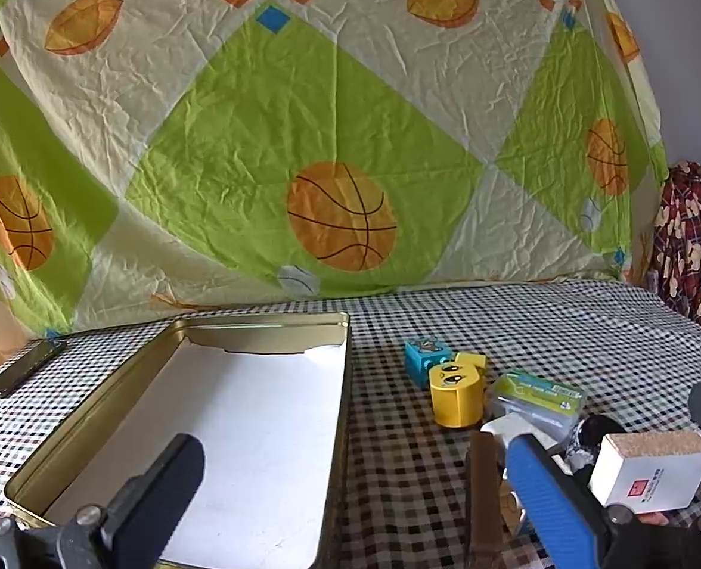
Question: Quick one: depth of point (280, 474)?
Options: 43.8 cm | 21.0 cm
Answer: 21.0 cm

Question: Tell me the distance between the camera and point (624, 342).
Options: 8.3 cm | 3.9 cm | 17.7 cm | 37.5 cm
Answer: 37.5 cm

Question: Report the depth value at point (552, 152).
Options: 27.3 cm | 55.2 cm | 13.5 cm
Answer: 55.2 cm

Question: Say the depth of point (298, 238).
Options: 84.7 cm | 50.6 cm | 30.2 cm | 18.1 cm
Answer: 50.6 cm

Question: How far is point (401, 296) from where the picture was taken?
Options: 98.6 cm | 57.2 cm | 169.7 cm
Answer: 57.2 cm

